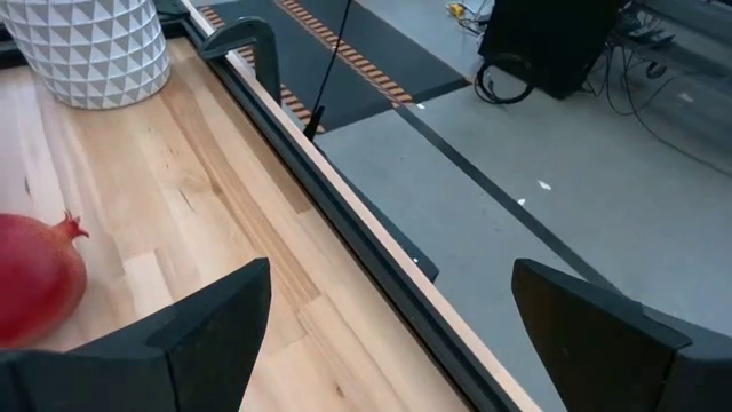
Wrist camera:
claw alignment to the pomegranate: 20cm to the left and 6cm down
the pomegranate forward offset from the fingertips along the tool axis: 9cm
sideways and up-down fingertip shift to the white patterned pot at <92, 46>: 27cm to the left and 8cm up
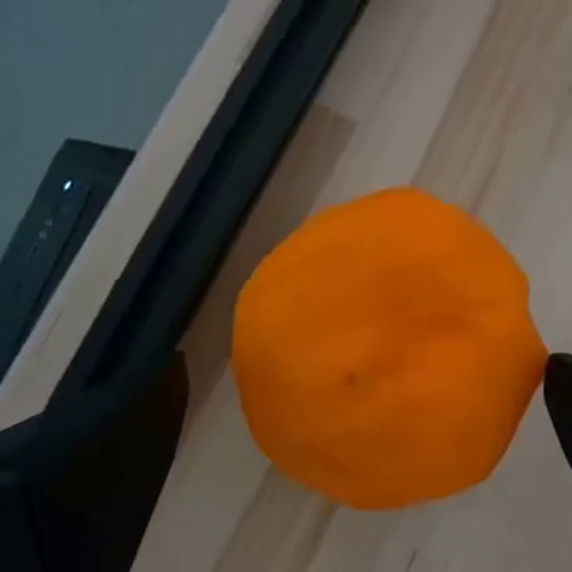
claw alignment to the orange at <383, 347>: 0cm to the right and 1cm up
